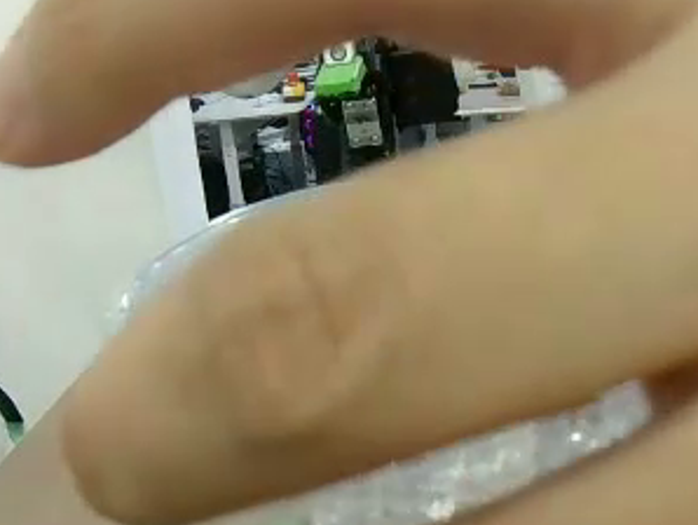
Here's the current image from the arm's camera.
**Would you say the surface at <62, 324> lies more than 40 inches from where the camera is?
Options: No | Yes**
Yes

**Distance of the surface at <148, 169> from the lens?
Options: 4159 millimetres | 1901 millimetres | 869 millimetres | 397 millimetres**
1901 millimetres

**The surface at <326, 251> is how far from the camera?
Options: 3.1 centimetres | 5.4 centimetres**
5.4 centimetres

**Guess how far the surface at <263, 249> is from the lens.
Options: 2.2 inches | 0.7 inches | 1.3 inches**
2.2 inches

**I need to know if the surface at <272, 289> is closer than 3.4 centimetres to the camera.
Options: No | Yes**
No

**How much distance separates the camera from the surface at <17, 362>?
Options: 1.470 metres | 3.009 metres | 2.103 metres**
2.103 metres

